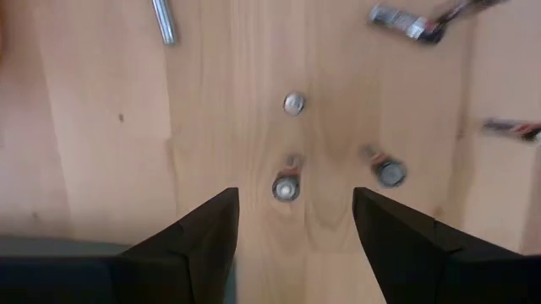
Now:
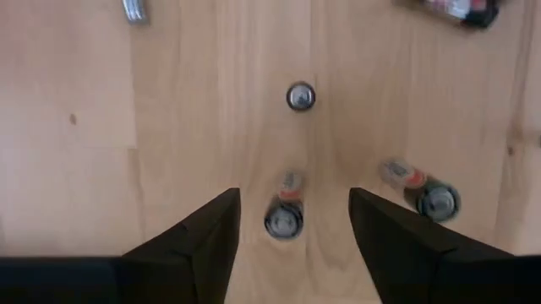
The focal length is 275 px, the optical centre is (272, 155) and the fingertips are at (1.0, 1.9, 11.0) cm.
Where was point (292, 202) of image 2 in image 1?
[291, 174]
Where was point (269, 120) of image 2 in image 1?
[272, 118]
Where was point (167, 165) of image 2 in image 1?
[195, 153]
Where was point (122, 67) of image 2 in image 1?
[159, 78]
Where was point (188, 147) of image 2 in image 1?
[211, 139]
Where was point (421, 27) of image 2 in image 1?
[389, 42]
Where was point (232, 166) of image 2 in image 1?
[246, 154]
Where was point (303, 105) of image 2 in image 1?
[296, 109]
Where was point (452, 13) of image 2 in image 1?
[409, 34]
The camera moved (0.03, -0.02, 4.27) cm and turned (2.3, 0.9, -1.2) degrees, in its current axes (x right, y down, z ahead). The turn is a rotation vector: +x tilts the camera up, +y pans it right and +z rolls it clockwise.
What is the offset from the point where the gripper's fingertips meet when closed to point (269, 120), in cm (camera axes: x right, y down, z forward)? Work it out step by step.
Same point in image 1: (272, 118)
Lens distortion: small
Corrected for the turn = (272, 118) rotated by (-2.3, -0.9, 1.2) degrees = (268, 129)
Shift in y = 129 - 120 = 9 px, too small to triangulate
Estimated depth ≈ 14.0 cm
Right of the camera = (x - centre x) · depth / focal length = (269 - 272) · 14.0 / 275 = -0.2 cm
Down from the camera = (y - centre y) · depth / focal length = (120 - 155) · 14.0 / 275 = -1.8 cm
Offset = (right, down, depth) - fingertips = (-0.2, -1.8, 14.0) - (1.0, 1.9, 11.0) = (-1.2, -3.7, 3.0) cm
Is that point where the fingertips would close? no
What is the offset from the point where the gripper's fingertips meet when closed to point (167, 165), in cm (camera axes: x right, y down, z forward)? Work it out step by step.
Same point in image 1: (195, 153)
Lens distortion: small
Corrected for the turn = (195, 153) rotated by (-2.3, -0.9, 1.2) degrees = (190, 162)
Shift in x = 190 - 167 = 23 px
Pixels from centre = 190 - 272 = -82 px
Depth = (focal length · move right - pixels from centre · move ahead) / shift = (275 · 0.03 - (-82) · 4.27) / 23 = (8.25 - (-350.14)) / 23 = 358.39 / 23 = 15.6 cm
Right of the camera = (x - centre x) · depth / focal length = (167 - 272) · 15.6 / 275 = -6.0 cm
Down from the camera = (y - centre y) · depth / focal length = (165 - 155) · 15.6 / 275 = 0.6 cm
Offset = (right, down, depth) - fingertips = (-6.0, 0.6, 15.6) - (1.0, 1.9, 11.0) = (-7.0, -1.3, 4.6) cm
Is that point where the fingertips would close? no
